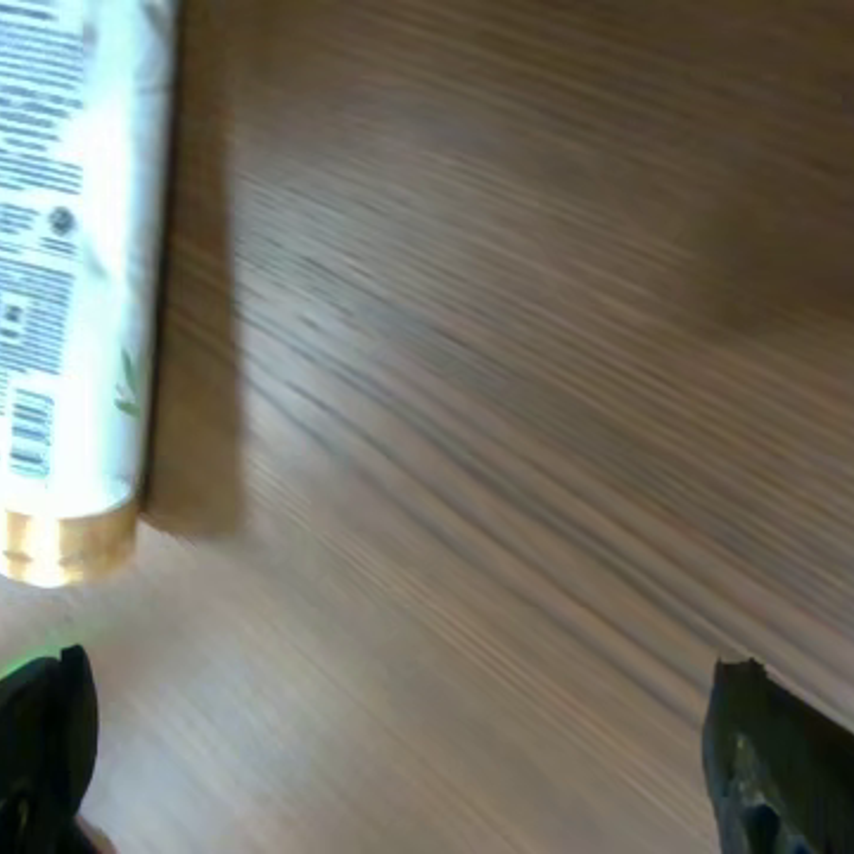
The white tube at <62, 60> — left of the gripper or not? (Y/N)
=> Y
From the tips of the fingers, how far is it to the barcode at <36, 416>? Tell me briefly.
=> The barcode at <36, 416> lies roughly 173mm from the fingertips.
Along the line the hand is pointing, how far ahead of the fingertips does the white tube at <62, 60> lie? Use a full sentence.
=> Projected onto the approach axis, the distance from the fingertips to the white tube at <62, 60> comes to 139mm.
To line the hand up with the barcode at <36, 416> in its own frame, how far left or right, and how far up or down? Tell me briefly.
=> Shift 103mm left and 22mm down.
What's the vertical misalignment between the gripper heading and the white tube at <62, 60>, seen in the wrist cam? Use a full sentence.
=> To bring the jaws onto the white tube at <62, 60> vertically in the wrist view, the gripper should travel 75mm up.
